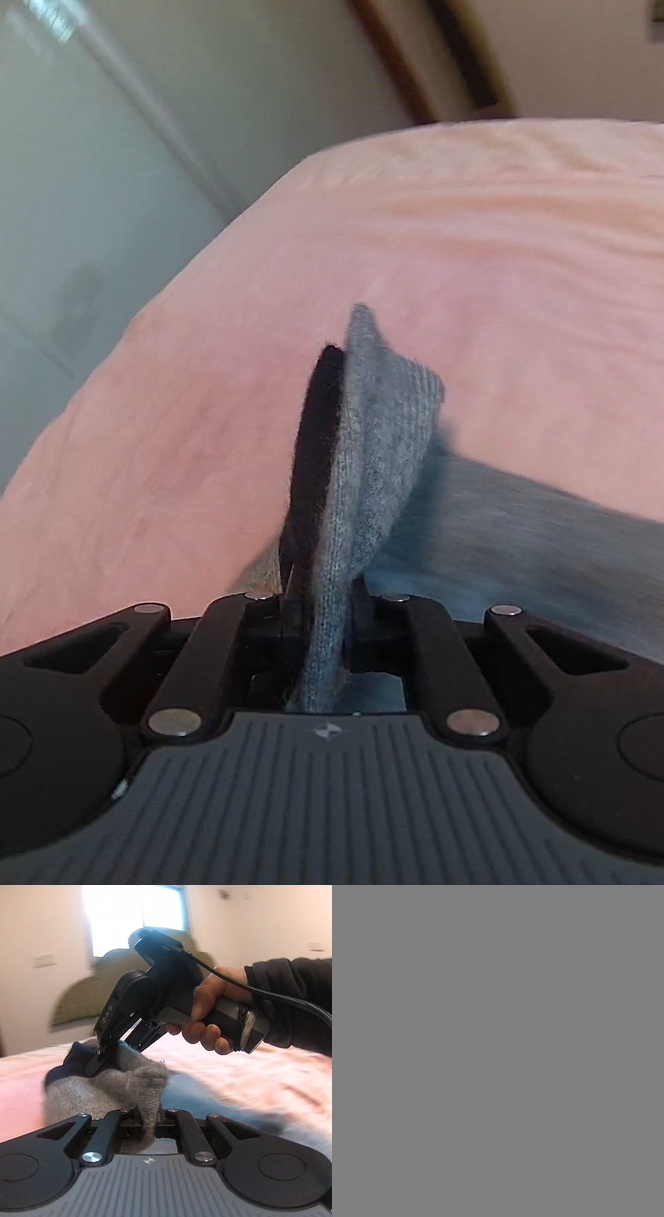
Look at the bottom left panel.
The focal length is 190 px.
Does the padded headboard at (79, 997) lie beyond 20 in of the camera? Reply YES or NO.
YES
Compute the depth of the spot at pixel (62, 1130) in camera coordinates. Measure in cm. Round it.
The camera is 8 cm from the spot at pixel (62, 1130).
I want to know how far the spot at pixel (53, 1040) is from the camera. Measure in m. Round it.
I'd say 1.38 m.
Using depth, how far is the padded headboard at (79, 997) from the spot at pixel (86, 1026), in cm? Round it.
They're about 25 cm apart.
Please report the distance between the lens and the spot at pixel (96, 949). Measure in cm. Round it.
About 141 cm from the camera.
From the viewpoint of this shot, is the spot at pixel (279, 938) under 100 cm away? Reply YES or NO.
NO
